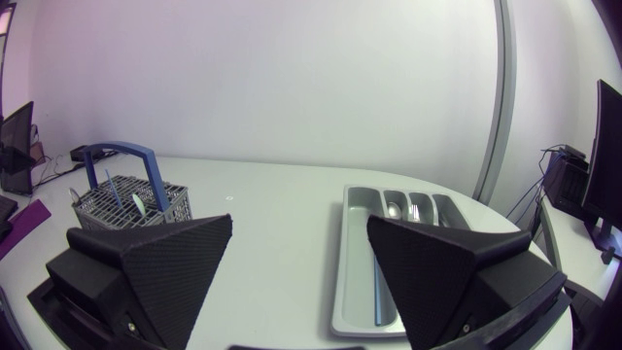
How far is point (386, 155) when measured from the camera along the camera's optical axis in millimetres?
772

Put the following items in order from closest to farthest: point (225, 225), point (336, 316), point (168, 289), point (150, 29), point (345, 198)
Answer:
point (168, 289) → point (225, 225) → point (336, 316) → point (345, 198) → point (150, 29)

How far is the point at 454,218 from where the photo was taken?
414 mm

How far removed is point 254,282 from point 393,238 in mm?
304

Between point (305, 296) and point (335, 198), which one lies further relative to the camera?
point (335, 198)

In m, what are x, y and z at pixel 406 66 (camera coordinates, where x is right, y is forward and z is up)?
(0.362, 0.652, 0.337)

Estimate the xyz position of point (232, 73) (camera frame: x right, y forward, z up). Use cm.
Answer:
(-24.4, 70.5, 31.8)

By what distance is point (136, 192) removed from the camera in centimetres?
30.9

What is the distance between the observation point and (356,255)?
0.371 m

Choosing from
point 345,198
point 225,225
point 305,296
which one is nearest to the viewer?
point 225,225

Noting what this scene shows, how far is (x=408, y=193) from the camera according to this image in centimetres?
47.8

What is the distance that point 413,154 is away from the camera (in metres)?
0.762

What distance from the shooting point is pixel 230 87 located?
723 millimetres

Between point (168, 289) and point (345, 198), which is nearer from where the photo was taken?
point (168, 289)

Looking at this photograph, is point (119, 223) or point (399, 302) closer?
point (399, 302)

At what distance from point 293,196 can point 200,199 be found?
248mm

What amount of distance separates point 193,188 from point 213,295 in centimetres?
38.5

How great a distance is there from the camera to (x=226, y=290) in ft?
0.936

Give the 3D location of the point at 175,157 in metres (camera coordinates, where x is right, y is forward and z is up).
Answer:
(-0.537, 0.830, 0.029)

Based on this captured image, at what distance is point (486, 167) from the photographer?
1.726ft

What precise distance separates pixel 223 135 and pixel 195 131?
0.397ft

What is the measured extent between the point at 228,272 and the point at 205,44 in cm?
74.4

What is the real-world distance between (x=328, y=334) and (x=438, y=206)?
41.6cm
